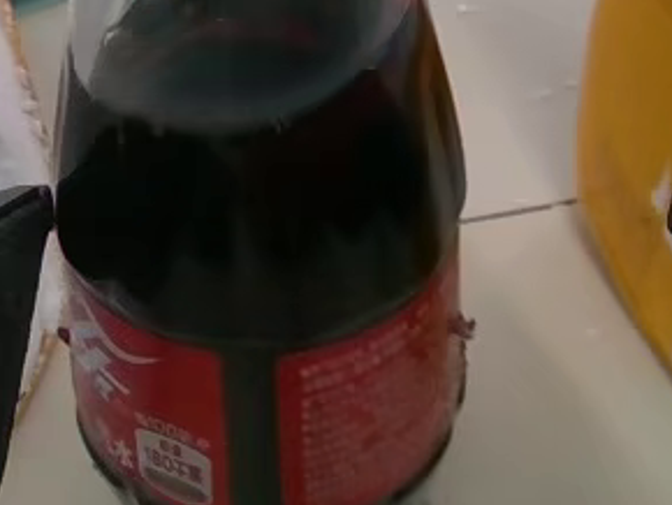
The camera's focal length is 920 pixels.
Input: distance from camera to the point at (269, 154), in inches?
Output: around 3.8 inches
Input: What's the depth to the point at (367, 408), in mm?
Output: around 117 millimetres
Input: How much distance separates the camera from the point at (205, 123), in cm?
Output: around 9.5 centimetres
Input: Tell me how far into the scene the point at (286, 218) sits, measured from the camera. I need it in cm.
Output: around 10.0 centimetres
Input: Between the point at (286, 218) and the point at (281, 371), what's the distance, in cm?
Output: around 2.0 centimetres
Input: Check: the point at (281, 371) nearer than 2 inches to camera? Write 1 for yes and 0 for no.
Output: 0
